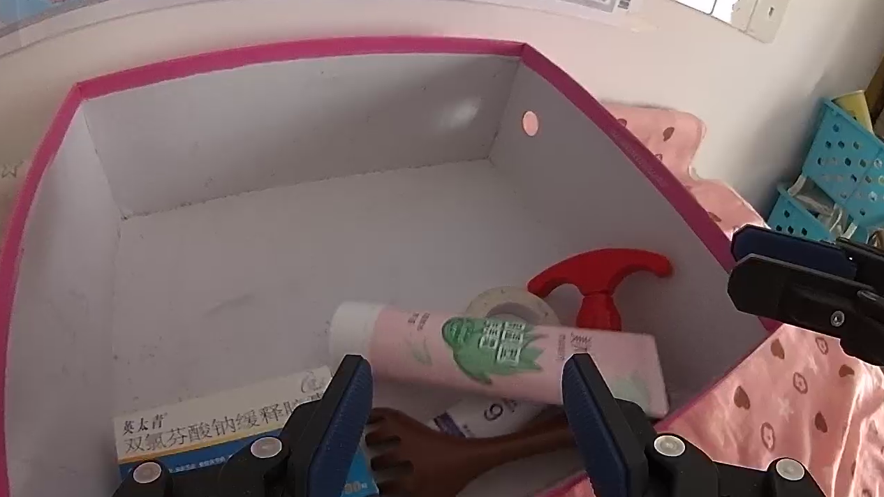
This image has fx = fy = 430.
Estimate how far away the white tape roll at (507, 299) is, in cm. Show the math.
Real size ≈ 4.6 cm
Edge pixels: (474, 298), (551, 308)
Size in the image = √((551 − 474)² + (308 − 298)²) = 78 px
Distance from the camera = focal length × real size / size in the image = 430 × 4.6 / 78 = 25.4 cm
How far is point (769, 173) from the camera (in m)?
0.673
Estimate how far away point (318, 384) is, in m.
0.167
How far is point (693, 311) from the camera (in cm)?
19.8
